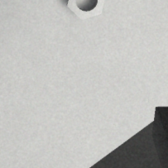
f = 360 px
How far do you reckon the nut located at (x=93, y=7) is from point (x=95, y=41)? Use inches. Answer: Somewhere around 1.7 in.
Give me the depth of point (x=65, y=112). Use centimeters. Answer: Looks like 44.6 cm.
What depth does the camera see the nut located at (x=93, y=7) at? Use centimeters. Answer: Estimated at 39.3 cm.
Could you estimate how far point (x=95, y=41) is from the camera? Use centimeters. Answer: Around 42.2 cm.
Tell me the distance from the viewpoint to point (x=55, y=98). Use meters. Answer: Around 0.440 m.
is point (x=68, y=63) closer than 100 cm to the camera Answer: Yes
